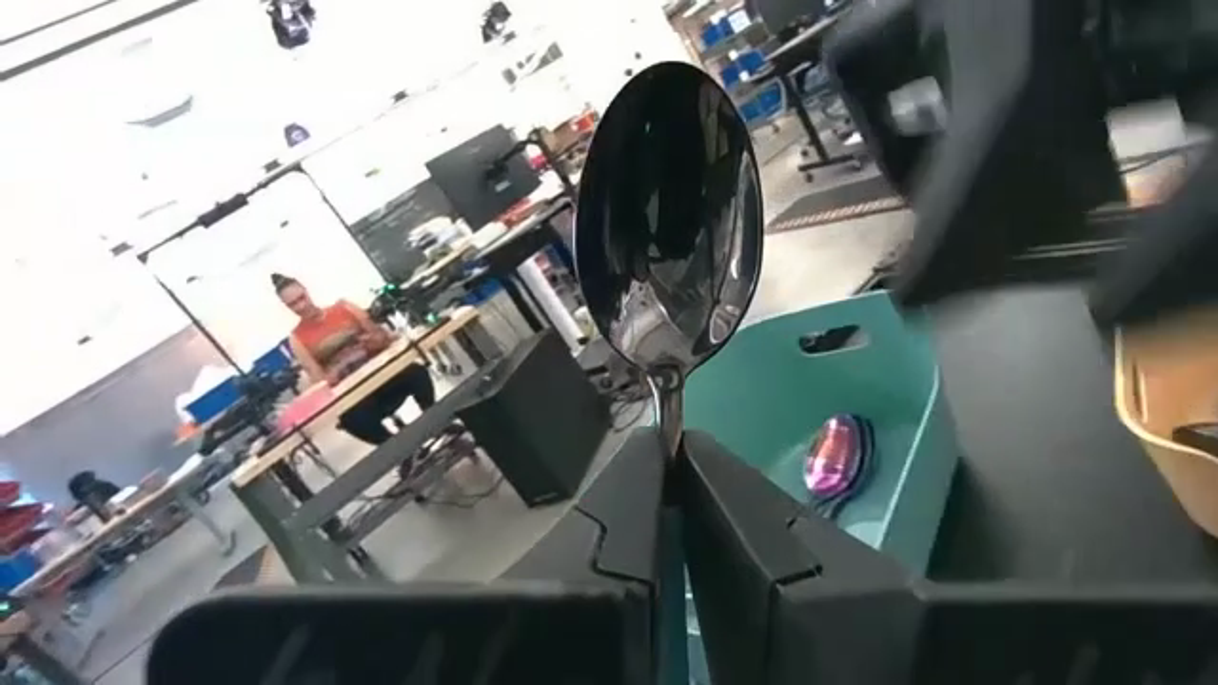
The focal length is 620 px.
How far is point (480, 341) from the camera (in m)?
3.080
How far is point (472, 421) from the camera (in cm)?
258.7
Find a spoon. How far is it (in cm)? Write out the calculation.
Position in the image: (670, 183)
Opposite edges: (577, 259), (760, 259)
Apparent span = 760 - 577 = 183 px
True span ≈ 3.3 cm
Distance from the camera = focal length · true span / apparent span = 620 · 3.3 / 183 = 11.2 cm
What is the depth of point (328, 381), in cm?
307.3
